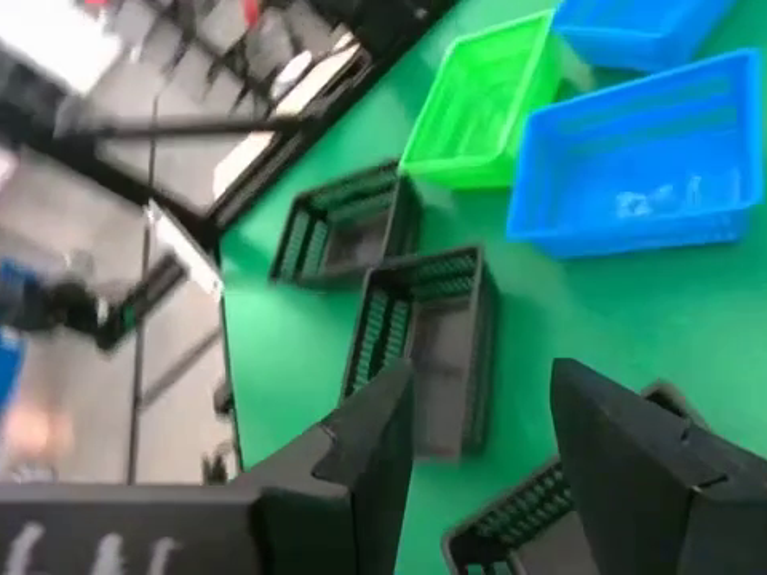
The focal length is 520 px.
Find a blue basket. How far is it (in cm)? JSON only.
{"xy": [641, 162], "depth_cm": 38.3}
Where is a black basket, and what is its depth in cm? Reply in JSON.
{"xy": [424, 325], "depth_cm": 44.1}
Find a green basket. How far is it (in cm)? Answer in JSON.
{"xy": [499, 74], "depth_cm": 50.3}
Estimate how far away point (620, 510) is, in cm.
7.5
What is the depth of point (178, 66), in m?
2.409
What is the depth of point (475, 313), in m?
0.352
